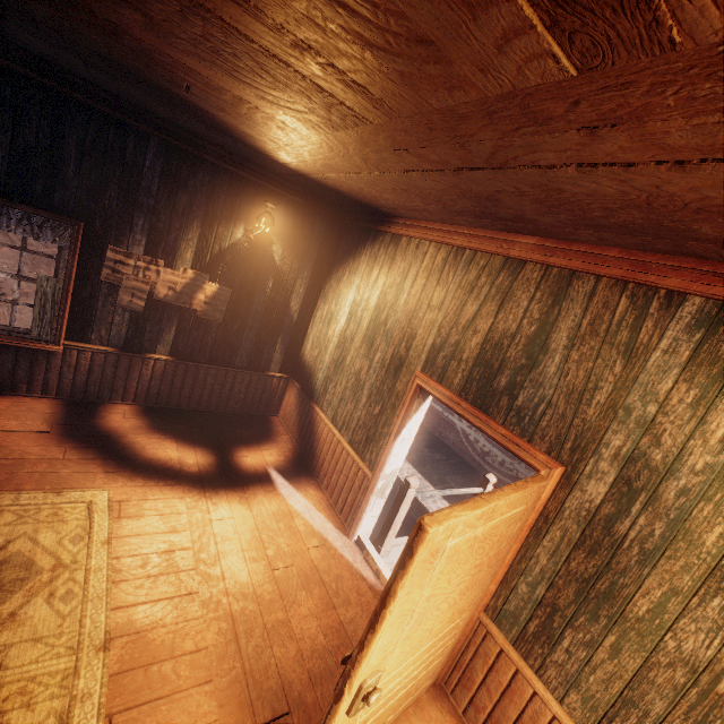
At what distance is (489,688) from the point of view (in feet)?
9.56

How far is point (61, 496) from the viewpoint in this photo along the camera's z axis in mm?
3633

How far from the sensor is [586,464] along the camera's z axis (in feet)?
8.70

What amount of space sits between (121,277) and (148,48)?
132 inches

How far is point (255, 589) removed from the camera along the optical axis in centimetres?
348

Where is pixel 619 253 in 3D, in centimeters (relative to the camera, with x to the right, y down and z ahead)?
(186, -78, 262)

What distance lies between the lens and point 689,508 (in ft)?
7.13

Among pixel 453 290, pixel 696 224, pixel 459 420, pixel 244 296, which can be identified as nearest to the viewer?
pixel 696 224

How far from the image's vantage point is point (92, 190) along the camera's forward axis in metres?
4.43

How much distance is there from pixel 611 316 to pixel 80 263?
5874mm

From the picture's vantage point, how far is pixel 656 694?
2.16 metres

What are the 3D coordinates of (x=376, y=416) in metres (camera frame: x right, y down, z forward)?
(0.18, 0.71, 4.67)

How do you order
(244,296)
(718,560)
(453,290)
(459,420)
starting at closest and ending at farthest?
(718,560) → (453,290) → (244,296) → (459,420)

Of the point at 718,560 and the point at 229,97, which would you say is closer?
the point at 718,560

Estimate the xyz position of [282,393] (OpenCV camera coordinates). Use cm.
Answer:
(-151, 59, 684)

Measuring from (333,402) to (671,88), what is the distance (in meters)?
4.90

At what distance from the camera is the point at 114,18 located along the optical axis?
2051 millimetres

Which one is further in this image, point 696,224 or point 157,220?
point 157,220

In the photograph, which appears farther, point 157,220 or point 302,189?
point 302,189

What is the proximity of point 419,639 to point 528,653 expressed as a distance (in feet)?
3.70

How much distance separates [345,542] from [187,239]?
463cm

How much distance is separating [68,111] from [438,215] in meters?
4.31

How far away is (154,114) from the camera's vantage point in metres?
4.30
